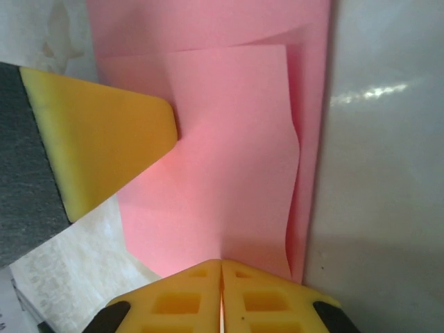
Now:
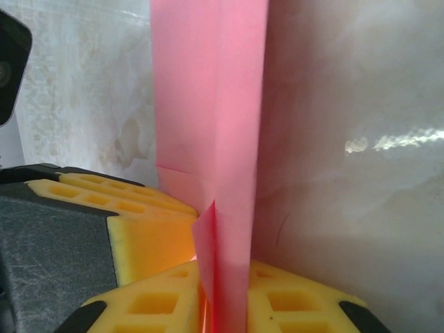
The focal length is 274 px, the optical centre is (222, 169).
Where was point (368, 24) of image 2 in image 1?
out of view
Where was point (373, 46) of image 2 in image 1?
out of view
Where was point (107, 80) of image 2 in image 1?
out of view
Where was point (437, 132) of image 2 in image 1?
out of view
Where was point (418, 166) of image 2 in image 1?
out of view
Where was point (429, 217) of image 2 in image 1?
out of view
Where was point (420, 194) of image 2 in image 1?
out of view
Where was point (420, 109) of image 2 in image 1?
out of view
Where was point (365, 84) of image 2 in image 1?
out of view
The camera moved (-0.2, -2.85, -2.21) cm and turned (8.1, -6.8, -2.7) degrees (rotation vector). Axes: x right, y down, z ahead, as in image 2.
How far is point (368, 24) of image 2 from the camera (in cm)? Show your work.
Same point in image 1: out of view, so can't triangulate
Depth ≈ 6.3 cm
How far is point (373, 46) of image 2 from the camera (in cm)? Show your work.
Same point in image 1: out of view, so can't triangulate
Depth ≈ 6.2 cm
